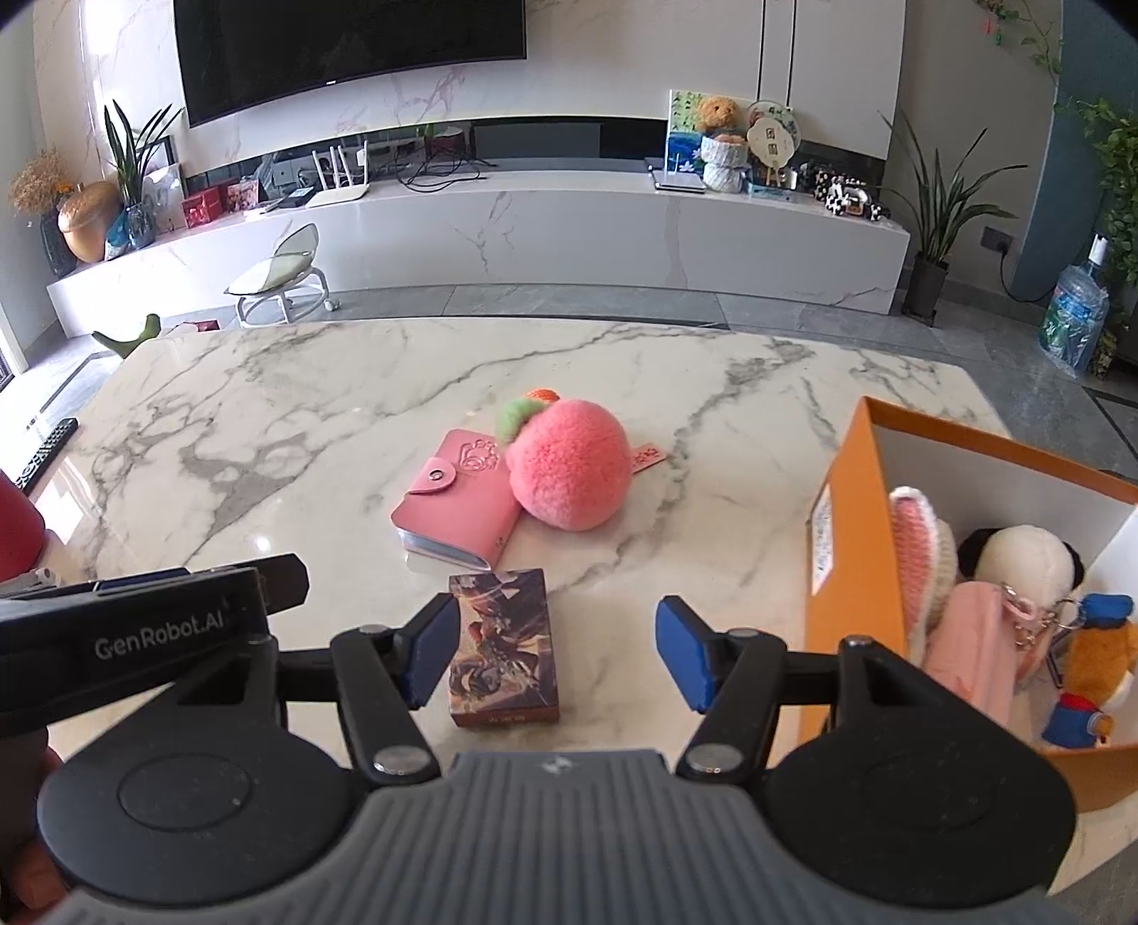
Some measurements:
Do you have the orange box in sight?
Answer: yep
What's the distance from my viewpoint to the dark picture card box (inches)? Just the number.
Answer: 10
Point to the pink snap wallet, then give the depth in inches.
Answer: <459, 506>, 13 inches
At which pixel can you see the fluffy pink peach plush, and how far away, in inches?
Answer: <573, 470>, 12 inches
